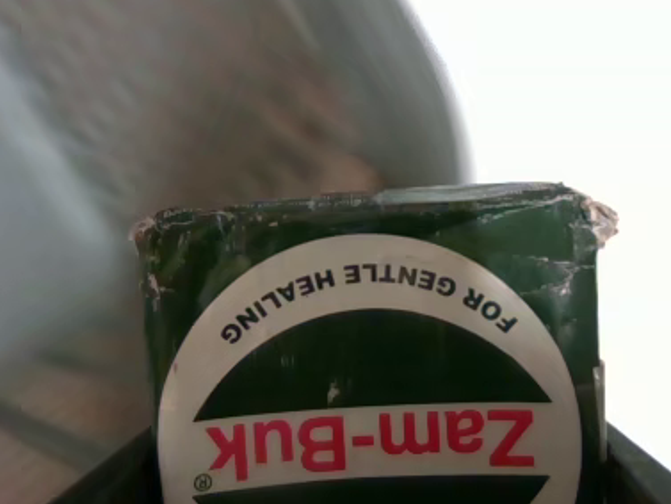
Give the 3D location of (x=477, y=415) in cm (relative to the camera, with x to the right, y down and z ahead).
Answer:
(1.8, 2.1, 7.3)

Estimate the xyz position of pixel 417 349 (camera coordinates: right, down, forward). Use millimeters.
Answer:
(11, 13, 74)

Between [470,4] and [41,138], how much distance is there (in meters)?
0.296

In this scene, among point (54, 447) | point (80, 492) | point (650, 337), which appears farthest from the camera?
point (650, 337)

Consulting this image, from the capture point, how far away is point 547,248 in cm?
7.2

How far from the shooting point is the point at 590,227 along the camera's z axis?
7.2 centimetres

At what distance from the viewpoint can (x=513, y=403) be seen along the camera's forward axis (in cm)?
7.2

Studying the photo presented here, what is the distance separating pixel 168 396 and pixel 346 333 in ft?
0.083

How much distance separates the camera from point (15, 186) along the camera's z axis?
34.6cm

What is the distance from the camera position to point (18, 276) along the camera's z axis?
339 millimetres

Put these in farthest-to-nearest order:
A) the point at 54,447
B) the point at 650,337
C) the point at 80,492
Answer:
the point at 650,337, the point at 54,447, the point at 80,492

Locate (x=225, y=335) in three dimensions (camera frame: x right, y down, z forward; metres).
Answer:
(-0.014, 0.011, 0.077)

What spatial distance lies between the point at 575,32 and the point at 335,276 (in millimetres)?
369

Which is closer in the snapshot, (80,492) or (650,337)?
(80,492)

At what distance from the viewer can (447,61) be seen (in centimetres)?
44.2

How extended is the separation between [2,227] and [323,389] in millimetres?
326

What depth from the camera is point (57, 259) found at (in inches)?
13.87

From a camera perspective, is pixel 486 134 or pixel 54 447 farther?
pixel 486 134

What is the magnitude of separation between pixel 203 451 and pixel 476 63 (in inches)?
16.10

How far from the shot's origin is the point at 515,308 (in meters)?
0.072

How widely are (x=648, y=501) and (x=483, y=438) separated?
0.020m

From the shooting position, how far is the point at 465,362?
73 mm

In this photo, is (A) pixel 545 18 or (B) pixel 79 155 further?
(A) pixel 545 18
